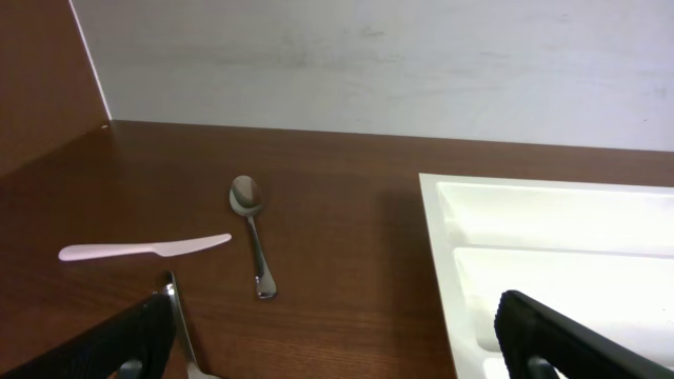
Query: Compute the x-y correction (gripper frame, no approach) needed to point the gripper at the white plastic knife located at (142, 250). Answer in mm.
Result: 209 millimeters left, 145 millimeters down
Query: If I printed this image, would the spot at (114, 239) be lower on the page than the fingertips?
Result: no
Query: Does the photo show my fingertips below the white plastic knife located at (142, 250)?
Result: yes
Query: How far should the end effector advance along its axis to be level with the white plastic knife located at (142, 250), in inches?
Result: 8.9 inches
